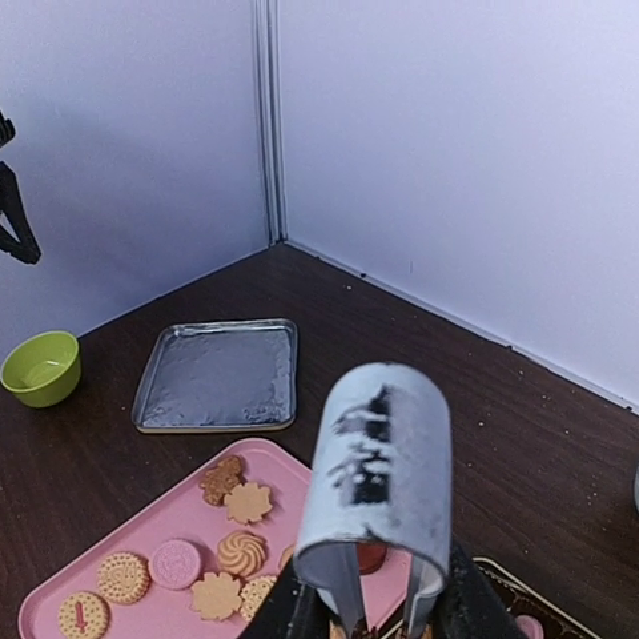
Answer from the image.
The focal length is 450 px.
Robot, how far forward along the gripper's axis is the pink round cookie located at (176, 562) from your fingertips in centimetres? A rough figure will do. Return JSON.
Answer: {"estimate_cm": 14}
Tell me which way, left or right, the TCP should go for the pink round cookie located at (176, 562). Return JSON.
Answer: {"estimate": "left"}
